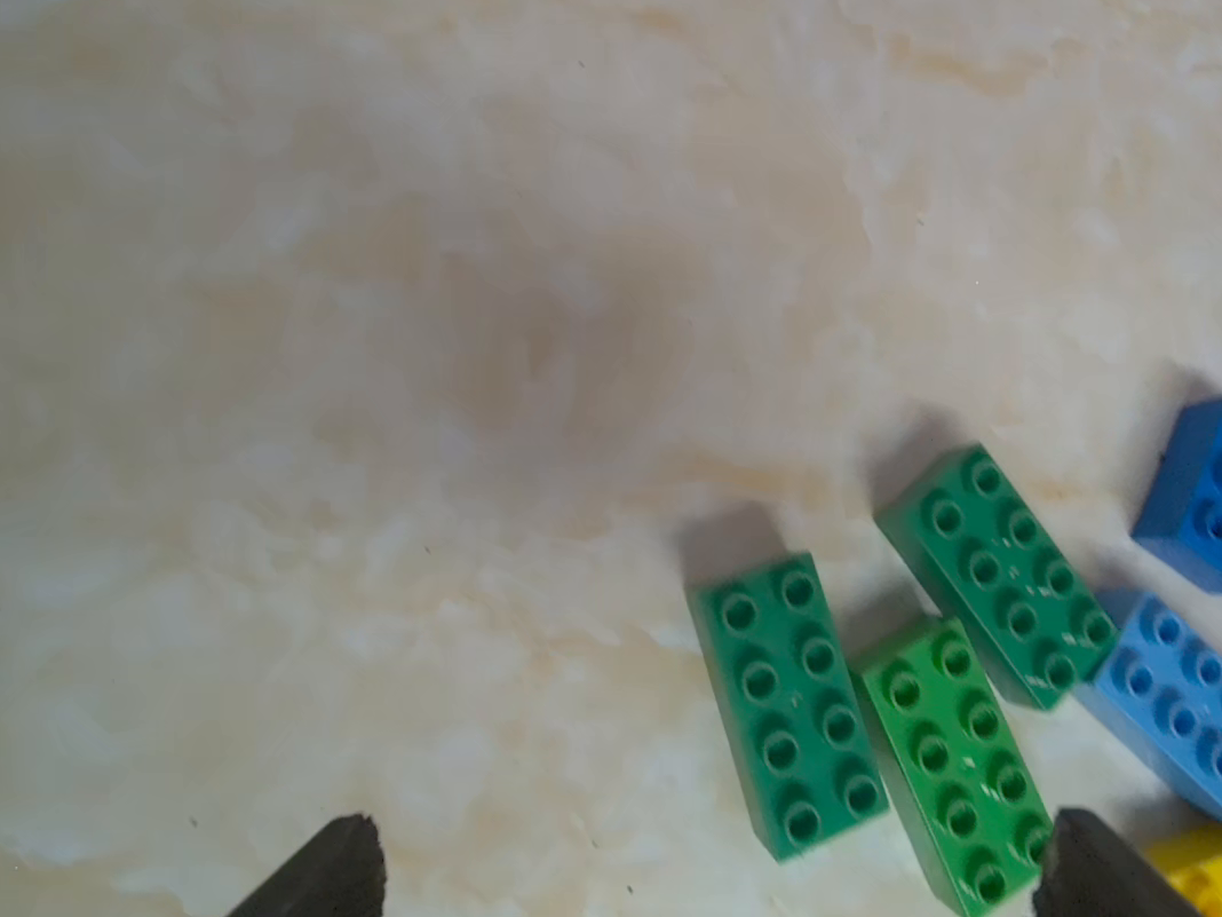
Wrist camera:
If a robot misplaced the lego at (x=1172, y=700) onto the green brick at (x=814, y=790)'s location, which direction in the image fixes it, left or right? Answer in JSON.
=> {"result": "right"}
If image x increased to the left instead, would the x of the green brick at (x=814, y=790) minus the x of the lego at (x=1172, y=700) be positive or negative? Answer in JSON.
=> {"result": "positive"}
